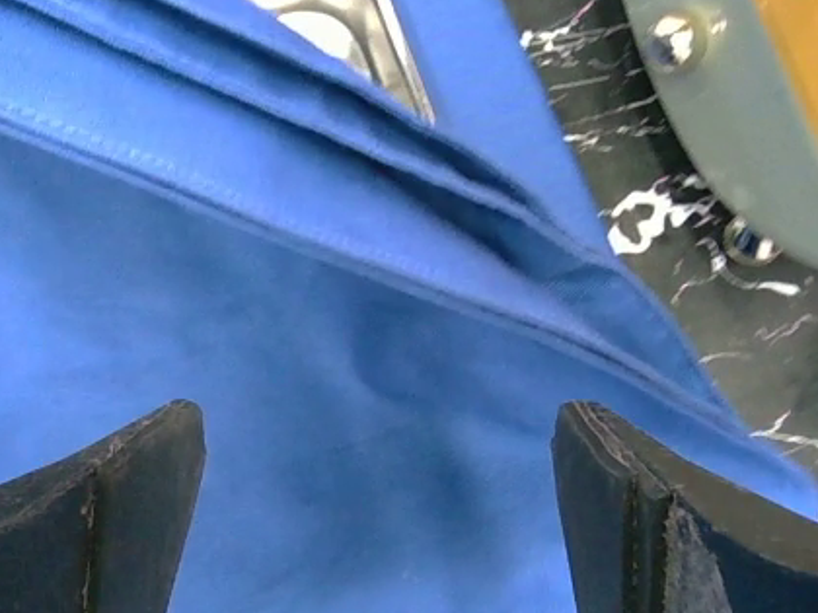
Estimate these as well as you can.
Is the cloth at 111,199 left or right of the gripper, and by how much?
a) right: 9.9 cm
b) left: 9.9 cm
b
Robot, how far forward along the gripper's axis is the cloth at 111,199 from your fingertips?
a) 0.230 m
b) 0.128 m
b
